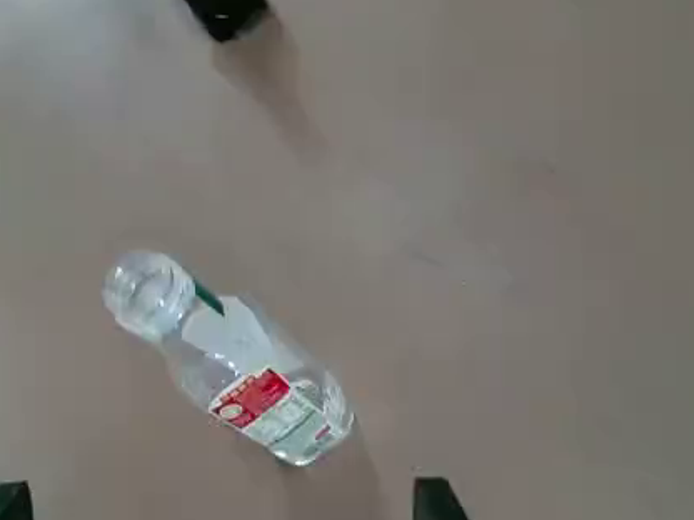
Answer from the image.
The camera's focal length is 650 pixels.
Q1. Under 87 millimetres from my fingertips to the drink at pixel 234,362?
A1. No.

